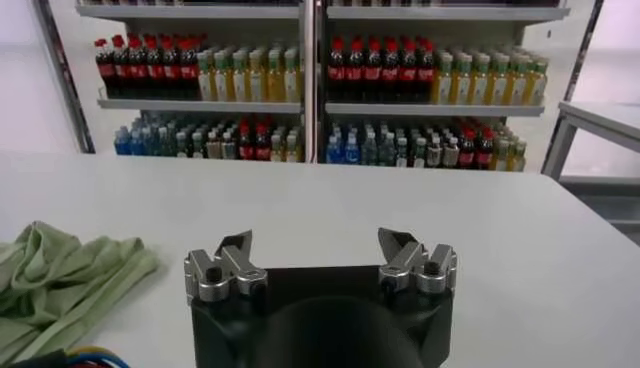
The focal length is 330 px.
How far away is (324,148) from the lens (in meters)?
1.450

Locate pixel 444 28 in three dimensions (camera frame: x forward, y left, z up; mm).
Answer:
(1519, -557, 735)

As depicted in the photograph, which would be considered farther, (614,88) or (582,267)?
(614,88)

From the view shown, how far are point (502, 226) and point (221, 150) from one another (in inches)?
49.78

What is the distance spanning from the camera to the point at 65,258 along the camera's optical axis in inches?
12.27

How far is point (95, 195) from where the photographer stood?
50.5cm

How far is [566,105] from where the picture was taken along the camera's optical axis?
3.688 ft

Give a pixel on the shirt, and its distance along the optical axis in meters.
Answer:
(59, 275), 0.301 meters

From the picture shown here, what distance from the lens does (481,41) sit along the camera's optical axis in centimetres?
155.1

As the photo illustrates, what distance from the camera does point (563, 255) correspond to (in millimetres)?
395

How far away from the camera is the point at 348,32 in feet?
4.990

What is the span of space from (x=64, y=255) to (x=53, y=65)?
2.358m

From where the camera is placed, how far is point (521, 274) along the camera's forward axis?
1.197 feet

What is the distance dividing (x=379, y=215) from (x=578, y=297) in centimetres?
23.7

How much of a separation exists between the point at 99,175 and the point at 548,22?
1662 millimetres

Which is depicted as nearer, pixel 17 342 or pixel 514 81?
pixel 17 342

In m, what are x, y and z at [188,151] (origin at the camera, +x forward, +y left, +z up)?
(1.514, 0.619, 0.167)

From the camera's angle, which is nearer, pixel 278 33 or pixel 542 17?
pixel 542 17
